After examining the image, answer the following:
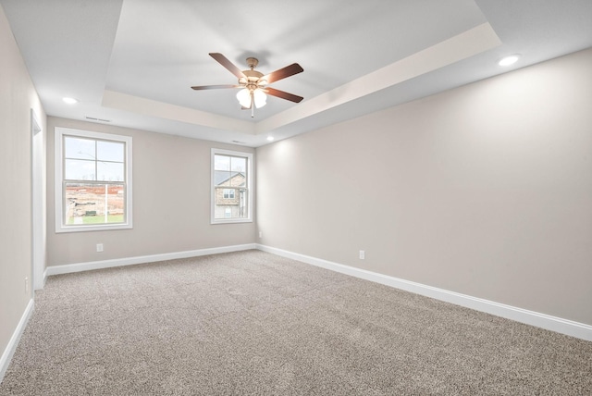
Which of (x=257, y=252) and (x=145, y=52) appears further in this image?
(x=257, y=252)

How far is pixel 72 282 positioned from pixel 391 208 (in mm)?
4509

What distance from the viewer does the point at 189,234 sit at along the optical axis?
5465 millimetres

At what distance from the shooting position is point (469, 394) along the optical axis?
1.65 m

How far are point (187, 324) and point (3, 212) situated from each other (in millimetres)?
1636

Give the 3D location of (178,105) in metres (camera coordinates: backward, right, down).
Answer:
(-4.30, -1.84, -1.46)

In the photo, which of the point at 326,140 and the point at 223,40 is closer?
the point at 223,40

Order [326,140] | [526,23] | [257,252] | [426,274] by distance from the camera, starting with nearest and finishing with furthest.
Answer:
[526,23], [426,274], [326,140], [257,252]

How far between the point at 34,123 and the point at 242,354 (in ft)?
10.9

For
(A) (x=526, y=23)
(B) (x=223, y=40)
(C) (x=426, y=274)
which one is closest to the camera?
(A) (x=526, y=23)

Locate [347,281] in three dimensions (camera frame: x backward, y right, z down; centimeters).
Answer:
(-391, 73, 120)

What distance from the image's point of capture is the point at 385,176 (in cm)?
382

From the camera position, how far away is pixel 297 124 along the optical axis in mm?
4551

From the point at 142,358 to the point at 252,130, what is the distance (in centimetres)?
410

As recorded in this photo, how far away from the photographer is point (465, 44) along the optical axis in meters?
2.46

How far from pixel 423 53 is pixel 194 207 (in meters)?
4.64

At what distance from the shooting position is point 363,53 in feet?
9.15

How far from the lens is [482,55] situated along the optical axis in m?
2.41

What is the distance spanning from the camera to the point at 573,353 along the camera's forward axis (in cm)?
208

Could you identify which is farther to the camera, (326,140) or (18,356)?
(326,140)

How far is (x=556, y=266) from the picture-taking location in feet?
8.08

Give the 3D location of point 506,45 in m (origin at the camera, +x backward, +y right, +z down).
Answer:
(-2.27, 1.74, -1.26)

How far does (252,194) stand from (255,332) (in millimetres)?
4220
